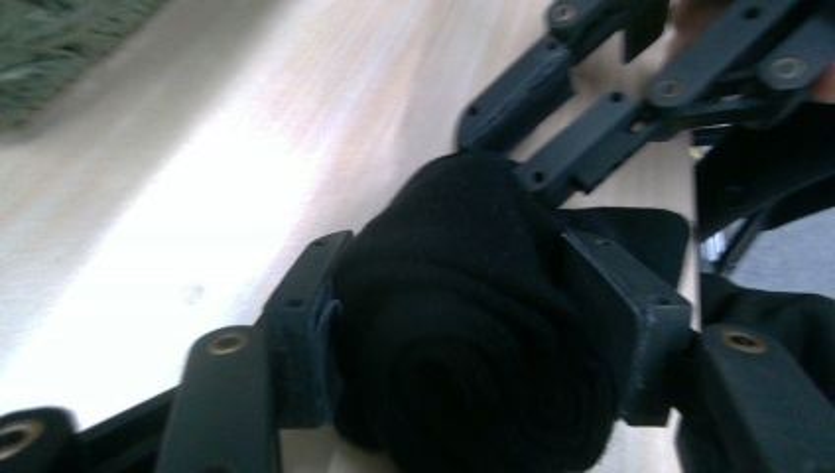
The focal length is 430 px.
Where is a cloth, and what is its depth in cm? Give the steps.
Pixel: (483, 391)
Opposite edges: (336, 277), (606, 364)
Size in pixels = √((606 − 336)² + (364 − 277)²) = 284 px
True size ≈ 5.0 cm
Depth = focal length × true size ÷ size in pixels = 430 × 5.0 ÷ 284 = 7.6 cm
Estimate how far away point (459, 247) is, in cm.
7.7
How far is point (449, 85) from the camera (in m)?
0.154
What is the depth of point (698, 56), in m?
0.102
